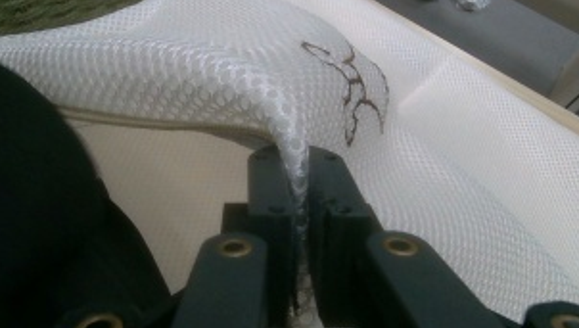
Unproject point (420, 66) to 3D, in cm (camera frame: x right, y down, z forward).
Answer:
(12.1, -9.1, 39.7)

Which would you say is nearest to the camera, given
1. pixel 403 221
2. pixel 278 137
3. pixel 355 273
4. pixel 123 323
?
pixel 123 323

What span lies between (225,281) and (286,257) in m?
0.02

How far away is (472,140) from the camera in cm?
35.2

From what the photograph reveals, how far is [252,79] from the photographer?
0.380ft

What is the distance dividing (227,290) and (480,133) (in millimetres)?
346

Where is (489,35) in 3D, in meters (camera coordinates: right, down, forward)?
(0.913, -0.591, 1.975)

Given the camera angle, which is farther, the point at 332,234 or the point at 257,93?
the point at 257,93

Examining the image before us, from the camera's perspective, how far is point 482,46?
189.2 cm

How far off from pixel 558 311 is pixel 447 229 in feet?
0.64

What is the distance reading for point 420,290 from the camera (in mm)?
65

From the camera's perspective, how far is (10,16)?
0.797 ft

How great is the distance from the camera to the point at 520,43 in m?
2.00

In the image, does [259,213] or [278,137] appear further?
[278,137]

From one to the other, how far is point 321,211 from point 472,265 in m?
0.19

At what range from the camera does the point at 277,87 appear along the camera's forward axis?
115 mm

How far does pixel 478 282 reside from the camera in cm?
24.0

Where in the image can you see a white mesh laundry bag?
(441,162)
